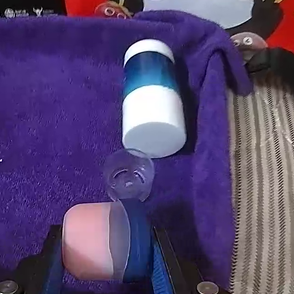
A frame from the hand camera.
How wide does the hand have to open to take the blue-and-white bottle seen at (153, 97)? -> Just about 0.034 meters.
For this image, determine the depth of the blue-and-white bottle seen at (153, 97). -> Looks like 0.152 meters.
